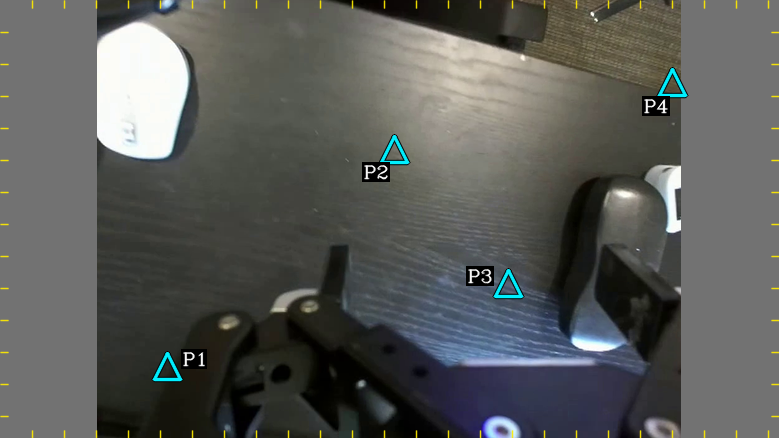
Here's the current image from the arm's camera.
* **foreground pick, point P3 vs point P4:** point P3
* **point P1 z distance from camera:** 409 mm
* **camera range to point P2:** 409 mm
